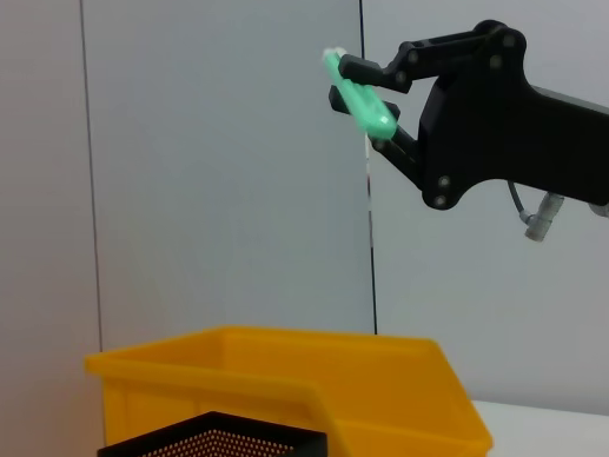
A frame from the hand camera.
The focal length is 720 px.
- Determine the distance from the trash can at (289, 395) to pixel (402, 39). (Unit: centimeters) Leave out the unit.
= 58.3
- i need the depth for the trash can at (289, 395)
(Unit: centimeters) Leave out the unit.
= 36.5
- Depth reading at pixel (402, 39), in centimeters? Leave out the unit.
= 84.7
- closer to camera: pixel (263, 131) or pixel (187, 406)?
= pixel (187, 406)
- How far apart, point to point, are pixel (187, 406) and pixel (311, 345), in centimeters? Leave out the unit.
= 12.6
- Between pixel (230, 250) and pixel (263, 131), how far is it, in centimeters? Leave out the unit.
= 13.1
